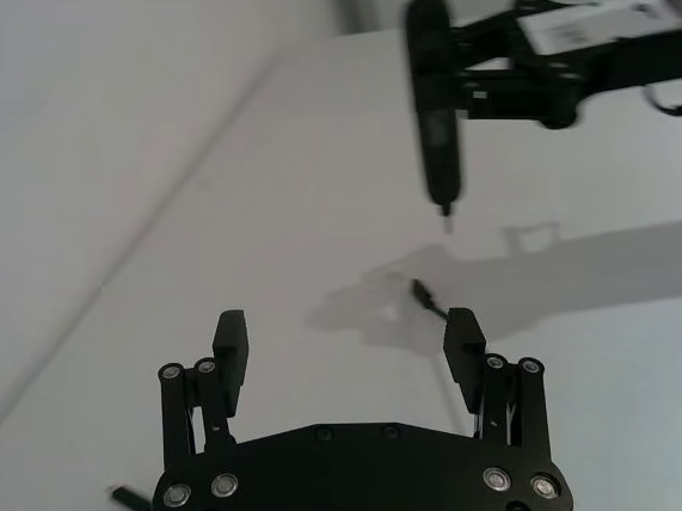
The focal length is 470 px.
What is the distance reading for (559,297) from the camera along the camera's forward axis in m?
0.37

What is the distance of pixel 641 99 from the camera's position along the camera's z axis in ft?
1.88

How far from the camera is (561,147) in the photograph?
51.7cm

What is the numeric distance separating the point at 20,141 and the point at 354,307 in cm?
33.3

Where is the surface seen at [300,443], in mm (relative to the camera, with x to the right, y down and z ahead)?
(-10, 48, 118)

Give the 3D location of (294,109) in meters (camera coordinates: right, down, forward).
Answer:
(-0.068, -0.213, 0.687)

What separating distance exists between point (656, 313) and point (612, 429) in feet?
0.35

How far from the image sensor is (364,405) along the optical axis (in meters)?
0.33

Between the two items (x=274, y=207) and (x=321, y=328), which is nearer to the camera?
(x=321, y=328)

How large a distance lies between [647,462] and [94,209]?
524mm

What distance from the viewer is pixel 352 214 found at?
0.49 metres

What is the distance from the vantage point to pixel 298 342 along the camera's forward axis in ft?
1.23

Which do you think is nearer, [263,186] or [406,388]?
[406,388]

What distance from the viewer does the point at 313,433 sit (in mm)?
121

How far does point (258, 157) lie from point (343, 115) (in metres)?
0.13

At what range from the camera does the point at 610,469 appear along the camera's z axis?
27.0 cm

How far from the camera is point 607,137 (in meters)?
0.52

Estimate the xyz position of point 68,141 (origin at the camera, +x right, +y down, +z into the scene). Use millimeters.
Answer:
(-271, -114, 461)

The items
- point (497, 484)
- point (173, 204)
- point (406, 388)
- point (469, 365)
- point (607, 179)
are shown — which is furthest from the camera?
point (173, 204)

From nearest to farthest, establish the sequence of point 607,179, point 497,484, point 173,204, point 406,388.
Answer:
1. point 497,484
2. point 406,388
3. point 607,179
4. point 173,204

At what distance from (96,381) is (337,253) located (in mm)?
237

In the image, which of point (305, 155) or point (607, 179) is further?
point (305, 155)

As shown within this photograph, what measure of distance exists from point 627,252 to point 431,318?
0.17 meters
